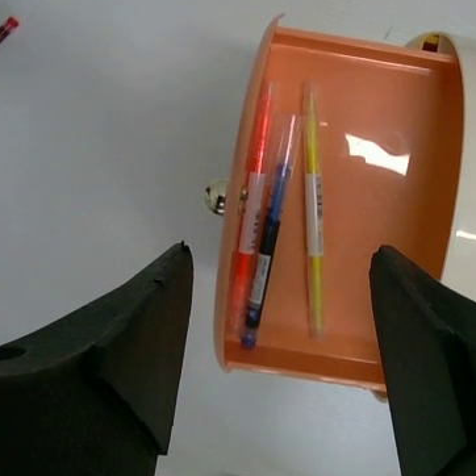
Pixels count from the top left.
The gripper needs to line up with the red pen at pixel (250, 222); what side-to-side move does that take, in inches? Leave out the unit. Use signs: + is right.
-0.8

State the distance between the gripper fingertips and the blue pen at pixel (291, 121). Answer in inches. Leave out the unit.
6.4

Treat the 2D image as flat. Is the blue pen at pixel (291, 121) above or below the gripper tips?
above

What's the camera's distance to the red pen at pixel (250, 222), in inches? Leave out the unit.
12.0

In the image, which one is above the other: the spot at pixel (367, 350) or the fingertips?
the fingertips

